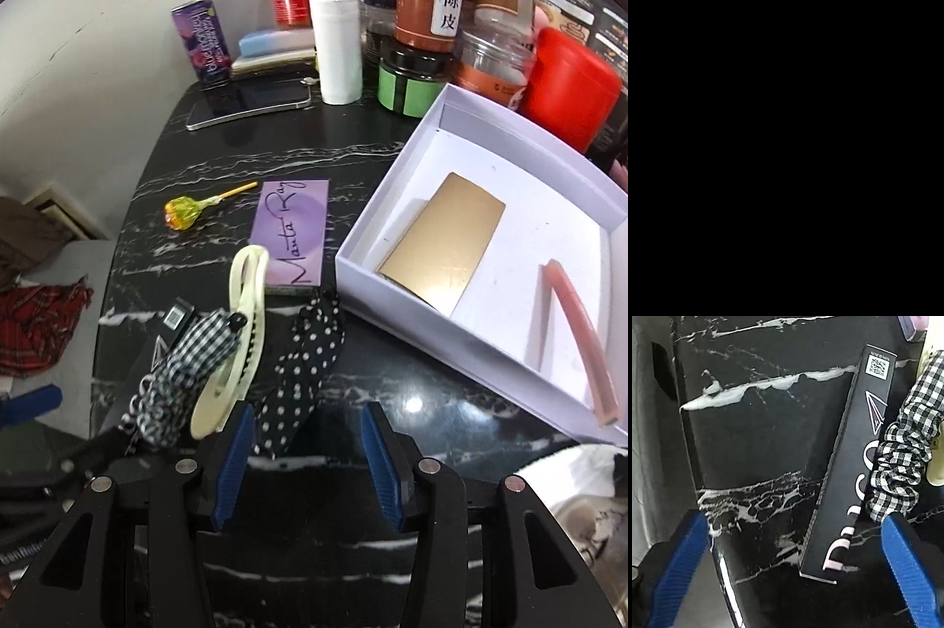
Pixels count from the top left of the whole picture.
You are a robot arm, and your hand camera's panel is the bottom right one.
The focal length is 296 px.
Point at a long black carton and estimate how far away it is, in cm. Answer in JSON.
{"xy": [854, 461], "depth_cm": 13.2}
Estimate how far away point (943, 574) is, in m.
0.072
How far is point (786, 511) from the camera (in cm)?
15.0
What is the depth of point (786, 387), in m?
0.164
